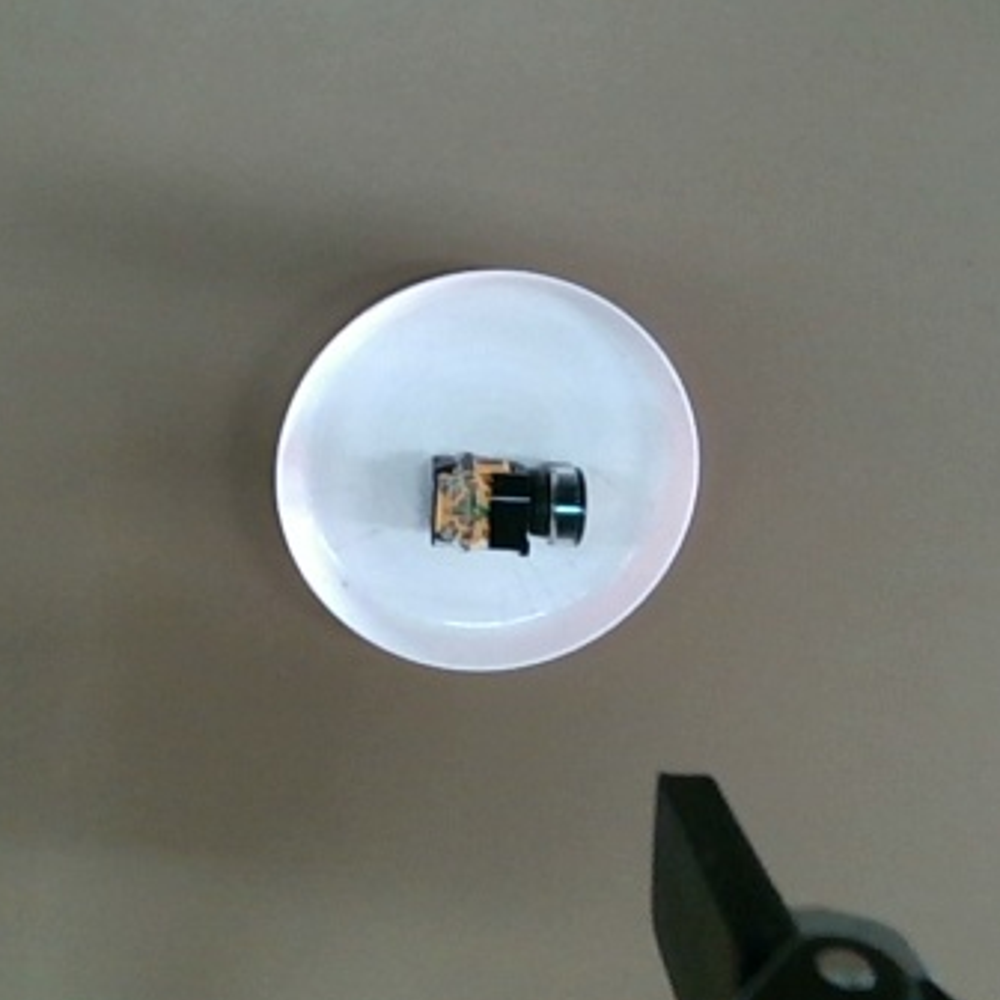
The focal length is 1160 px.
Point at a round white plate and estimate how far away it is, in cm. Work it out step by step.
Position in the image: (492, 361)
Edge pixels: (278, 470), (697, 470)
Apparent size = 697 − 278 = 419 px
True size ≈ 18.4 cm
Depth = focal length × true size / apparent size = 1160 × 18.4 / 419 = 50.9 cm
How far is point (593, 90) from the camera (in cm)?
48.0
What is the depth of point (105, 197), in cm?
47.8
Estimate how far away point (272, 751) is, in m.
0.547
